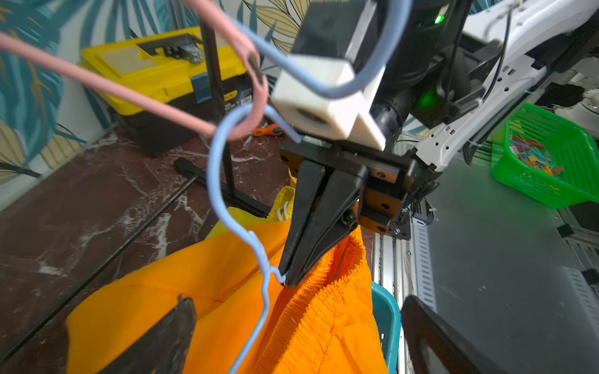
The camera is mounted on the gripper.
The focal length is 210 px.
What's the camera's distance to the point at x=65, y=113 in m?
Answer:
0.470
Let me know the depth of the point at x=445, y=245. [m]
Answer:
0.496
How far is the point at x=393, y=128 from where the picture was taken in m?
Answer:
0.180
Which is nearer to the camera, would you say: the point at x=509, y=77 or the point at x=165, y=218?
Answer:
point at x=509, y=77
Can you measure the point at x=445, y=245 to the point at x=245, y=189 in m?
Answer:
0.492
